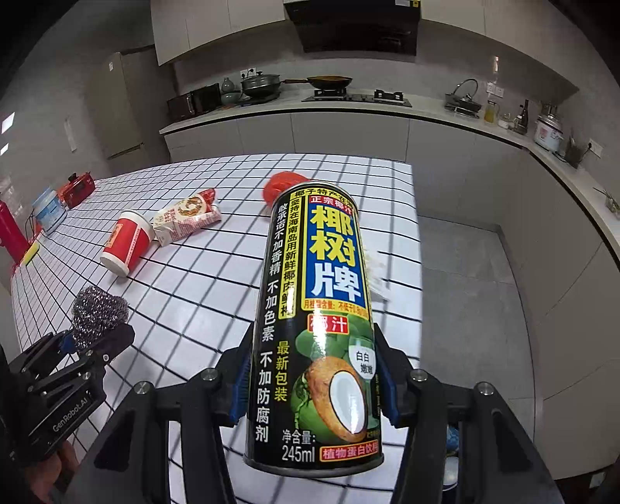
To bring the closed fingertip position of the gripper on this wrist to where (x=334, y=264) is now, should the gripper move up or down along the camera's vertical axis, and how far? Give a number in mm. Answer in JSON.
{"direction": "up", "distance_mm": 37}

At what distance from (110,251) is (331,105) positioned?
146.8 centimetres

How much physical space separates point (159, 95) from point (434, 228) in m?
2.764

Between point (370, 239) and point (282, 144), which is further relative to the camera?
point (282, 144)

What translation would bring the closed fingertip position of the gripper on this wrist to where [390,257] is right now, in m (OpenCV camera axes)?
(0.087, -0.047, 0.127)

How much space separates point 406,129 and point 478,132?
0.494 meters

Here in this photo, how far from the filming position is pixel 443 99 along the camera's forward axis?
1.324 m

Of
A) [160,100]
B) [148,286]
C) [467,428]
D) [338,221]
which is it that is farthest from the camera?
[160,100]

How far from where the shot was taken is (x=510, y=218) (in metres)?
1.239

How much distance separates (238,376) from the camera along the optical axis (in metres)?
0.075

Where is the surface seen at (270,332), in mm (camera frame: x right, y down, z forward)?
(-15, 23, 81)

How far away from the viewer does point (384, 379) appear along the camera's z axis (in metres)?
0.075

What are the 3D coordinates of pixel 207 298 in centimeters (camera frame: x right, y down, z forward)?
(-11.2, 3.3, 23.5)

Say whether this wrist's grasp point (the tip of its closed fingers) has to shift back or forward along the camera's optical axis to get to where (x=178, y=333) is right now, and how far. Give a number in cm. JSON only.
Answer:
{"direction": "forward", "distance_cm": 7.8}

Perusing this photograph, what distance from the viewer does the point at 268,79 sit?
1.391m

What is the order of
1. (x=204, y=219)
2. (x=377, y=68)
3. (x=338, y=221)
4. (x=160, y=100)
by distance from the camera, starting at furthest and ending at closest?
1. (x=160, y=100)
2. (x=377, y=68)
3. (x=204, y=219)
4. (x=338, y=221)

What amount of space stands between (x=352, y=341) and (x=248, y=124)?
5.897 feet

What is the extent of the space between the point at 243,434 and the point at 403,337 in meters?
0.157

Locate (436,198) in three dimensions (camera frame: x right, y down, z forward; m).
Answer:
(0.891, -0.495, 1.490)

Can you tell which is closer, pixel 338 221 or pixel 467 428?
pixel 467 428

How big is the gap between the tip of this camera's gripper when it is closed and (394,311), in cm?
11.2

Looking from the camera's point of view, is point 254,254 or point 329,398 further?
point 254,254

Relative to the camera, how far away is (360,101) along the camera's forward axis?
3.950 ft

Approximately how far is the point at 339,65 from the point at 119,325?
6.897ft

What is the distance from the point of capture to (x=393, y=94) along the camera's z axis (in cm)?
126.4

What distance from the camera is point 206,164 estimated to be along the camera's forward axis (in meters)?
0.508

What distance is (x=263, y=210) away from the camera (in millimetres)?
336
